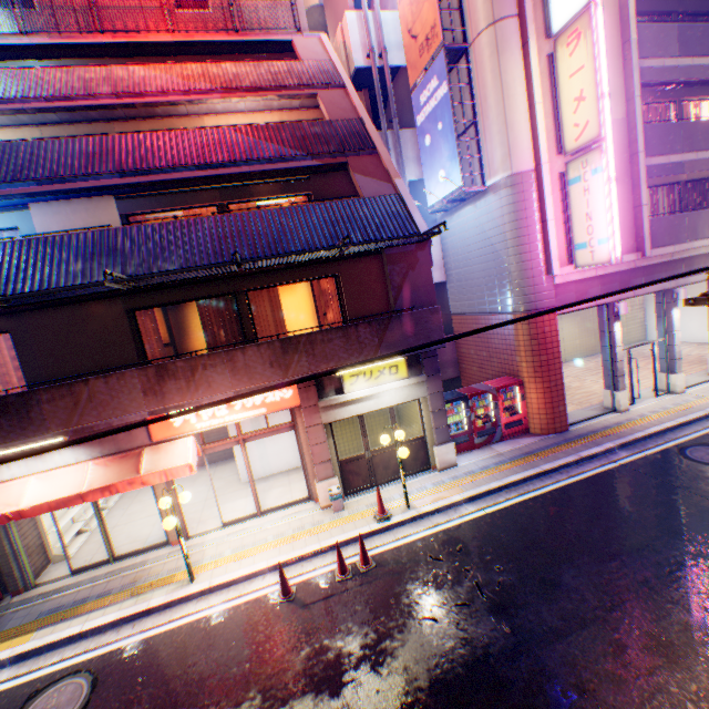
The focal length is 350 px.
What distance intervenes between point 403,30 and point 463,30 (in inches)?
121

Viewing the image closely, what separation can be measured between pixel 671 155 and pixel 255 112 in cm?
1519

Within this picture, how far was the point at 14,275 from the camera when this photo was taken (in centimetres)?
796

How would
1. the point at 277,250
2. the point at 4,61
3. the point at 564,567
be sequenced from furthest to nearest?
the point at 4,61 > the point at 277,250 > the point at 564,567

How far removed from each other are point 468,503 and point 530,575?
9.09ft

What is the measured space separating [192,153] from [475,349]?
1256cm

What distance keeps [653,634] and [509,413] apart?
7672mm

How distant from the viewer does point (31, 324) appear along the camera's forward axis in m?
8.88

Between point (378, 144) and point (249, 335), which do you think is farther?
point (378, 144)

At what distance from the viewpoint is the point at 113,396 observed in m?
8.30

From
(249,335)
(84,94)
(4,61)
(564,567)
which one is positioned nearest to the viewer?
(564,567)

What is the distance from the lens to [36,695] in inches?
267

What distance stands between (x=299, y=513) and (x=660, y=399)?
14401 mm

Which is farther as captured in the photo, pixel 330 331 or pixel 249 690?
pixel 330 331

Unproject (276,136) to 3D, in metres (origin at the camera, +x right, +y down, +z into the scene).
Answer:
(-2.47, -6.89, 11.22)

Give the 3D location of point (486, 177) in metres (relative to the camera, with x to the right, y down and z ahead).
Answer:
(4.63, -6.18, 12.39)

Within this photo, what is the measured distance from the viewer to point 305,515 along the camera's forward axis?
10648 millimetres

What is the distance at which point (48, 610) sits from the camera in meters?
8.70

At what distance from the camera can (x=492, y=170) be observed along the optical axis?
39.5 feet

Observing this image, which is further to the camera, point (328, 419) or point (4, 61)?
point (4, 61)

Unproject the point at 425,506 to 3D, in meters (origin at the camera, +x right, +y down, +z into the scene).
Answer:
(2.01, 4.28, 9.95)

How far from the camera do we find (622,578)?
6.87m

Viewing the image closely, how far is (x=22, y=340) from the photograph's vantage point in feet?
29.1
